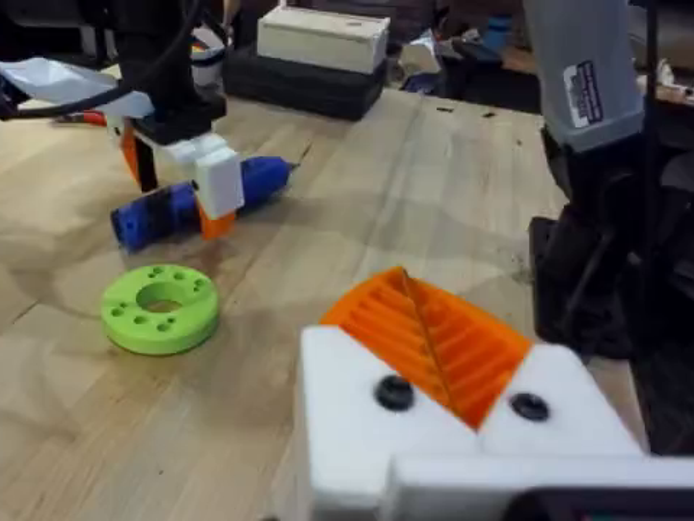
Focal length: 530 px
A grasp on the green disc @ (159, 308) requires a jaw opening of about 8.4 cm.
